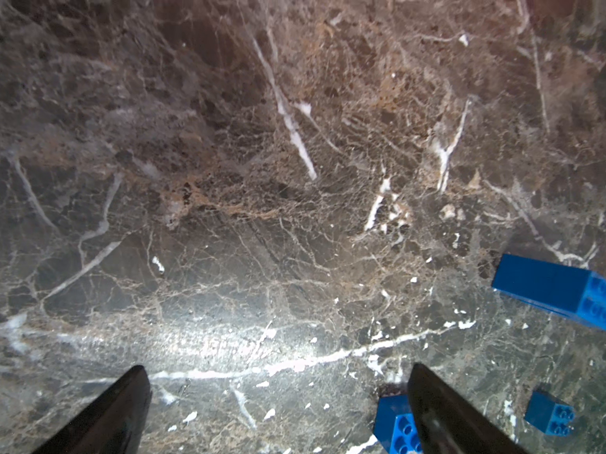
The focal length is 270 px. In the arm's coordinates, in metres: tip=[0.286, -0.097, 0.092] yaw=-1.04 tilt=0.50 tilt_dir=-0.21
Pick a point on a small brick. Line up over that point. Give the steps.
Small brick: pixel (393, 424)
Where the gripper would land: (234, 300)
Gap right in the picture ~ 0.116 m
Gap up in the picture ~ -0.102 m
Picture right, in the arm's axes = (cos(yaw), sin(yaw)) = (cos(-1.04), sin(-1.04)) = (0.506, -0.862)
Picture up, in the arm's axes = (-sin(yaw), cos(yaw)) = (0.862, 0.506)
Move = gap right * picture right + gap up * picture up = 0.116 * (0.506, -0.862) + (-0.102) * (0.862, 0.506) = (-0.029, -0.152) m
Target = tip + move = (0.286, -0.097) + (-0.029, -0.152) = (0.257, -0.249) m
Length of the move = sqrt((-0.029)**2 + (-0.152)**2) = 0.155 m
Lined up already (within 0.02 m)? 0.155 >= 0.02, so no
